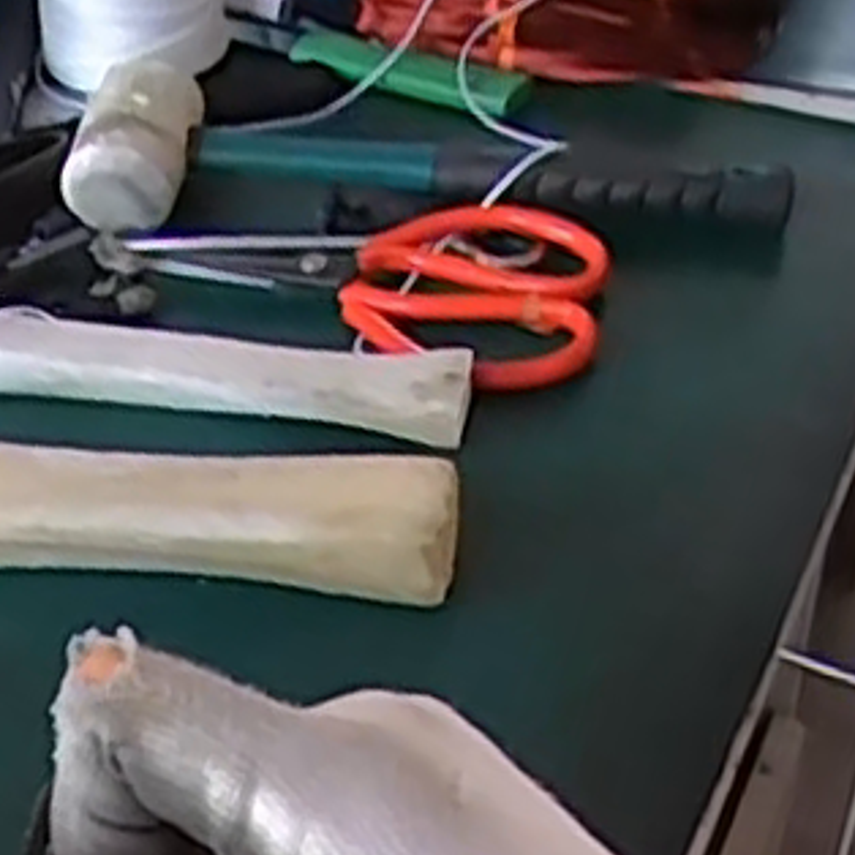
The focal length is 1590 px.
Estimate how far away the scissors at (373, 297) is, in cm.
60.7
